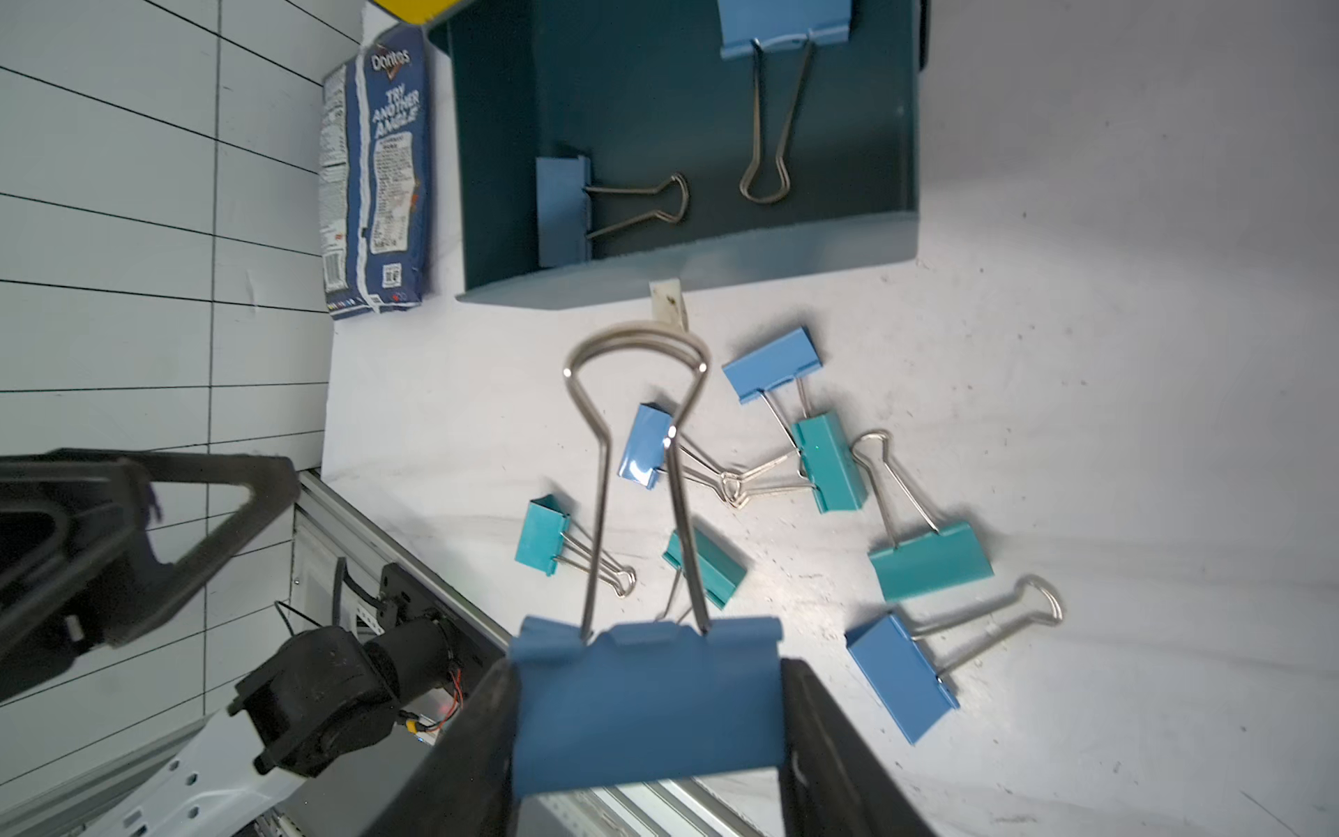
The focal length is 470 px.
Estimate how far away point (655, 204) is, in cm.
22.7
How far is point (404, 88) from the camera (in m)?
0.418
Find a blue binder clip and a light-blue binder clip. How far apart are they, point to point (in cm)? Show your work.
Blue binder clip: at (895, 664), depth ≈ 24.5 cm
Light-blue binder clip: at (778, 364), depth ≈ 26.8 cm
Gap in the image plane ≈ 15.9 cm
Depth gap = 26.8 − 24.5 = 2.3 cm
Distance = √(gap in the image plane² + depth gap²) = √(15.9² + 2.3²) = 16.1 cm
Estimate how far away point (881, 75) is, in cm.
17.5
